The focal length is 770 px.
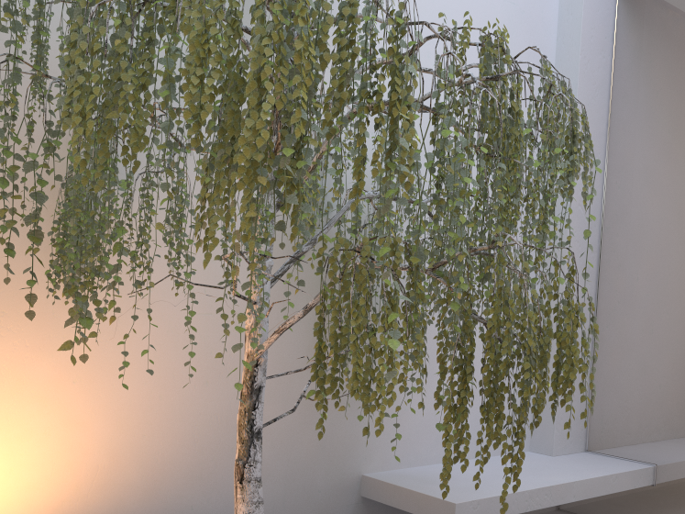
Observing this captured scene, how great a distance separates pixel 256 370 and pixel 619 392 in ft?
7.59

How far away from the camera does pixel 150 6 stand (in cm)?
204

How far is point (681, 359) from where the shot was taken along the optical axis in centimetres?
383

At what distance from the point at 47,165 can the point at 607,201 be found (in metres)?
2.94

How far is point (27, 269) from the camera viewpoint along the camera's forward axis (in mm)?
2637

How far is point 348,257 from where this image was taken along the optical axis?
7.10 ft

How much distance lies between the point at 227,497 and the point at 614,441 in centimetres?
216

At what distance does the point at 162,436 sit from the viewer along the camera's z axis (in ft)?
10.5

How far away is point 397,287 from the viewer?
1826mm

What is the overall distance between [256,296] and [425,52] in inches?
69.3

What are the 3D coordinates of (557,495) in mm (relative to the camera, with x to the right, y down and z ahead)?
(1007, 1122, 3453)

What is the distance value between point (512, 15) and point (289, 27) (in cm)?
280

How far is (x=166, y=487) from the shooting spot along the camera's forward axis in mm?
3198

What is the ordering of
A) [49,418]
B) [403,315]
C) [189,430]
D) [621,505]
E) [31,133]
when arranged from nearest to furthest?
1. [403,315]
2. [31,133]
3. [49,418]
4. [189,430]
5. [621,505]

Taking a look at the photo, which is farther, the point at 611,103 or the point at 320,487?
the point at 611,103

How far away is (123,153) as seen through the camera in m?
2.13

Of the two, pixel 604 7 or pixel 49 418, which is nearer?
pixel 49 418

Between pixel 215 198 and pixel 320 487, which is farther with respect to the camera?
pixel 320 487

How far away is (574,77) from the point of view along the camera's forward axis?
4.31m

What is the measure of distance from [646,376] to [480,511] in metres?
1.42

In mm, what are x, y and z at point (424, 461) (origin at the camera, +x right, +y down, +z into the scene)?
(418, 1041, 3888)

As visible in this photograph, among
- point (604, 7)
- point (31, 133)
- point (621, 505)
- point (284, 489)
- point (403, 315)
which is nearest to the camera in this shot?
point (403, 315)

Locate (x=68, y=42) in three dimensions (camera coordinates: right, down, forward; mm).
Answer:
(-645, -504, 2104)
